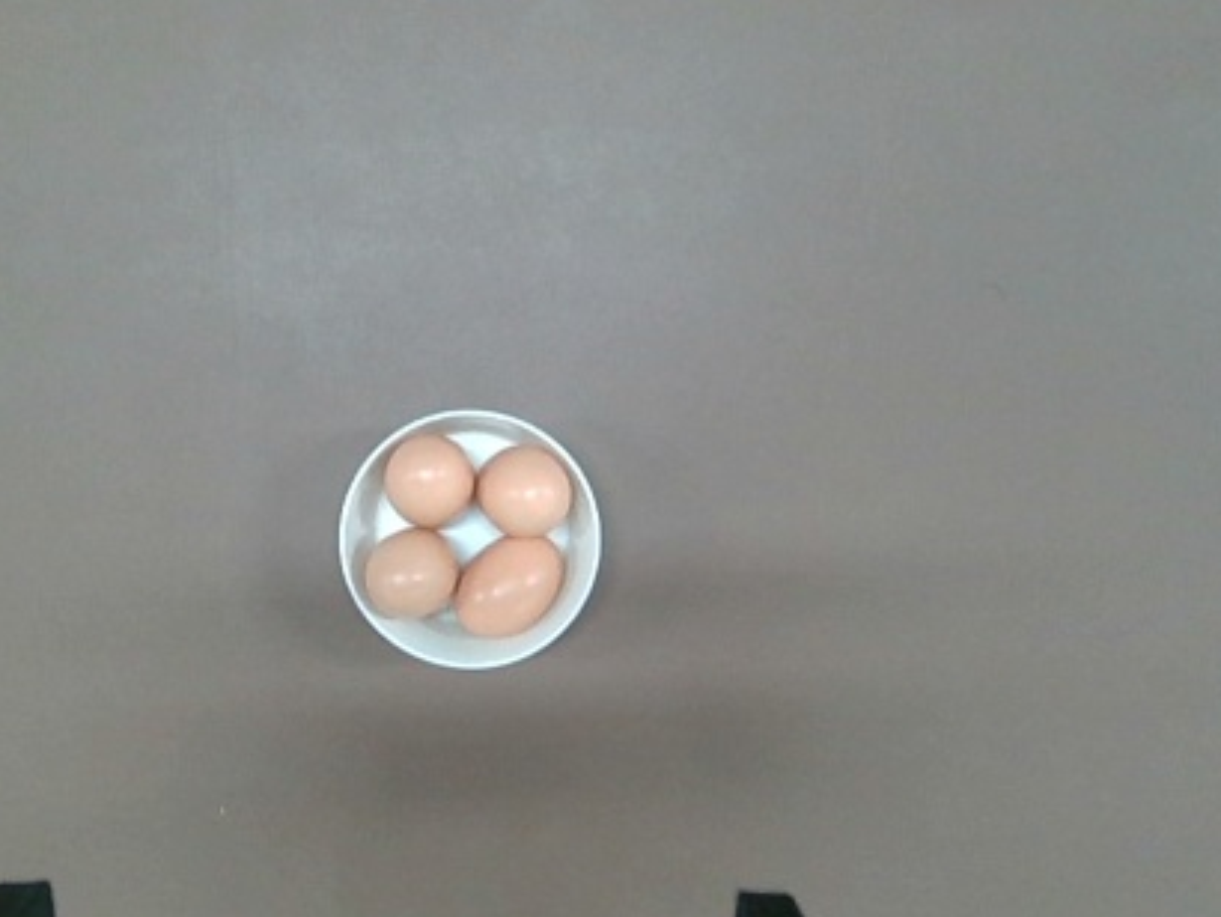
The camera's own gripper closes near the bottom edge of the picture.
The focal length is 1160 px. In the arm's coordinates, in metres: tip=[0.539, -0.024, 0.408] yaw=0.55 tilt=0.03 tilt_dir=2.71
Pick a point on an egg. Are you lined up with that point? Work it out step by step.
Egg: pixel (516, 579)
Where the gripper would land: (464, 551)
Offset right in the picture ≈ 0.023 m
Offset up in the picture ≈ -0.010 m
Picture right, in the arm's axes = (cos(yaw), sin(yaw)) = (cos(0.55), sin(0.55)) = (0.853, 0.523)
Picture up, in the arm's axes = (-sin(yaw), cos(yaw)) = (-0.523, 0.853)
Move = offset right × picture right + offset up × picture up = 0.023 × (0.853, 0.523) + (-0.010) × (-0.523, 0.853) = (0.025, 0.003) m
New position = tip + move = (0.539, -0.024) + (0.025, 0.003) = (0.564, -0.021) m
Length of the move = √(0.025² + 0.003²) = 0.025 m
Lined up (within 0.02 m)? 0.025 ≥ 0.02, so no
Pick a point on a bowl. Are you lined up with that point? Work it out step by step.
Bowl: pixel (483, 433)
Where the gripper would land: (464, 551)
Offset right in the picture ≈ 0.009 m
Offset up in the picture ≈ 0.055 m
Picture right, in the arm's axes = (cos(yaw), sin(yaw)) = (cos(0.55), sin(0.55)) = (0.853, 0.523)
Picture up, in the arm's axes = (-sin(yaw), cos(yaw)) = (-0.523, 0.853)
Move = offset right × picture right + offset up × picture up = 0.009 × (0.853, 0.523) + 0.055 × (-0.523, 0.853) = (-0.021, 0.052) m
New position = tip + move = (0.539, -0.024) + (-0.021, 0.052) = (0.518, 0.028) m
Length of the move = √((-0.021)² + 0.052²) = 0.056 m
Lined up (within 0.02 m)? 0.056 ≥ 0.02, so no
